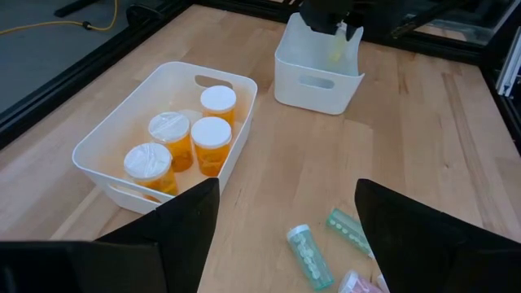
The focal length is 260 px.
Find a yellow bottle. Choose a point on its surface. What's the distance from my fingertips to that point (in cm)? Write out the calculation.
Where the fingertips would meet: at (287, 195), depth: about 11.0 cm
Yellow bottle: at (168, 125), depth: about 30.2 cm
Forward = object depth - fingertip depth = 30.2 - 11.0 = 19.2 cm
Right of the fingertips: about -11.8 cm
Down from the fingertips: about -4.6 cm
Straight-line distance = sqrt(forward^2 + right^2 + down^2) = sqrt(19.2^2 + (-11.8)^2 + (-4.6)^2) = 23.0 cm
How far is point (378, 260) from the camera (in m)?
0.090
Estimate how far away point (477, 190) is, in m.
0.372
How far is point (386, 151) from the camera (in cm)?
40.7
